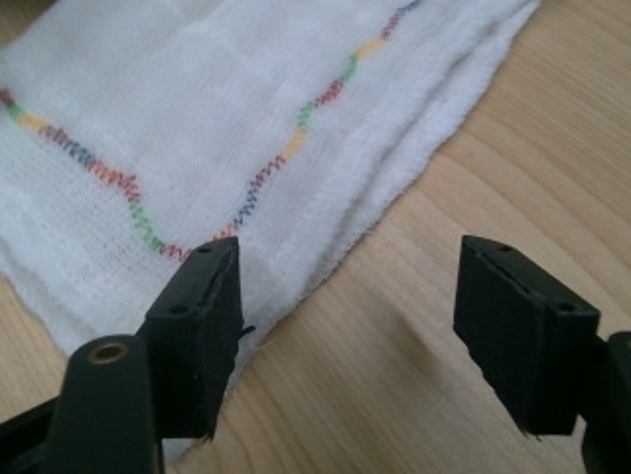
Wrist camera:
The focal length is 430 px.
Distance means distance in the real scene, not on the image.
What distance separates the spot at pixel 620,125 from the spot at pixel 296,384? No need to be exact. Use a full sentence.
distance from the spot at pixel 620,125 to the spot at pixel 296,384 is roughly 15 centimetres
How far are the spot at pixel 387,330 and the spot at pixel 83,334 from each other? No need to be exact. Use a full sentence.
Measured point to point, the spot at pixel 387,330 and the spot at pixel 83,334 are 8 centimetres apart.
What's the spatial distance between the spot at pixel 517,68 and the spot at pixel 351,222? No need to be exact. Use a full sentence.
The distance of the spot at pixel 517,68 from the spot at pixel 351,222 is about 10 centimetres.
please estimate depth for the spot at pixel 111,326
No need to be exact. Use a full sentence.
Along the camera's viewing axis, the spot at pixel 111,326 is 12 centimetres out.
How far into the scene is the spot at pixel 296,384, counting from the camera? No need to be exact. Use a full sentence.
From where the picture was taken, the spot at pixel 296,384 is about 11 centimetres away.
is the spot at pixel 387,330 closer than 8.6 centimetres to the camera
No.
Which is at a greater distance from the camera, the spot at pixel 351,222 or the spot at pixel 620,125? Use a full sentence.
When the spot at pixel 351,222 and the spot at pixel 620,125 are compared by camera distance, the farther is the spot at pixel 620,125.
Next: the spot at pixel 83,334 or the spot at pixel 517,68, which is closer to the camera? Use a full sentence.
Of the spot at pixel 83,334 and the spot at pixel 517,68, the shallower in depth is the spot at pixel 83,334.
